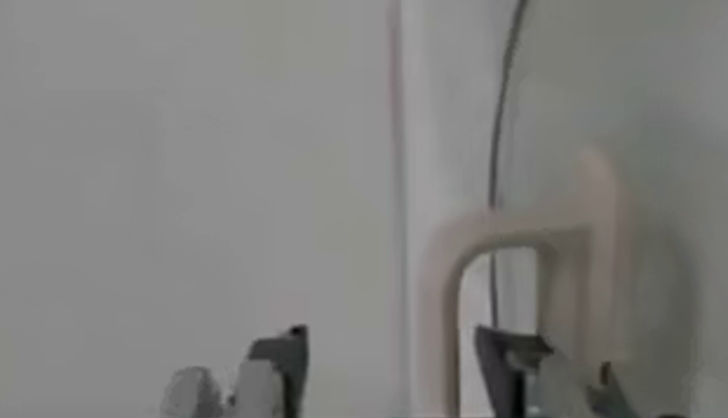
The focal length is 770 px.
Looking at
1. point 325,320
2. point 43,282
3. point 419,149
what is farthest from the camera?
point 325,320

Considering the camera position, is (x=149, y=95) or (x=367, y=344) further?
(x=367, y=344)

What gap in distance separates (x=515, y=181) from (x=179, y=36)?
0.946 ft

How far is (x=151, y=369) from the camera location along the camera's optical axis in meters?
0.56

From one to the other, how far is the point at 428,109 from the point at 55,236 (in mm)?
273

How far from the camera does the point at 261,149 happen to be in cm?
54.5

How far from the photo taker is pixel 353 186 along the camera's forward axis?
1.849 ft

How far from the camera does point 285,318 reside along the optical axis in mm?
576

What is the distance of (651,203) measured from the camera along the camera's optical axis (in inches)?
9.07

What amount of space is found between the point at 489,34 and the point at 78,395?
400 mm

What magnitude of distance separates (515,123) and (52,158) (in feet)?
1.11

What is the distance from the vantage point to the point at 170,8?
0.51 m

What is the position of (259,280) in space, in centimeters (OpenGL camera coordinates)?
(-7.7, -5.1, -56.6)

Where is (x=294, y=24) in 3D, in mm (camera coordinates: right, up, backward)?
(-49, 128, -530)

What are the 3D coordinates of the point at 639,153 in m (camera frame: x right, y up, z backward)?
(0.080, 0.016, -0.225)

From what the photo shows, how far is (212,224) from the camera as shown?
55.0cm

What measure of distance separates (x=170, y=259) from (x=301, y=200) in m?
0.10

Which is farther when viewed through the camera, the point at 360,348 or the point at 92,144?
the point at 360,348

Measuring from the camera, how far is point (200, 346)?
56.8 cm

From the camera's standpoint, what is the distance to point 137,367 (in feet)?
1.85

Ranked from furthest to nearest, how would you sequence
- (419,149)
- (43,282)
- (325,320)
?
(325,320), (43,282), (419,149)

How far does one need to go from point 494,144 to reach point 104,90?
29.2 centimetres

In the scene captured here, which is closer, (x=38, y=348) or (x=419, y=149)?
(x=419, y=149)
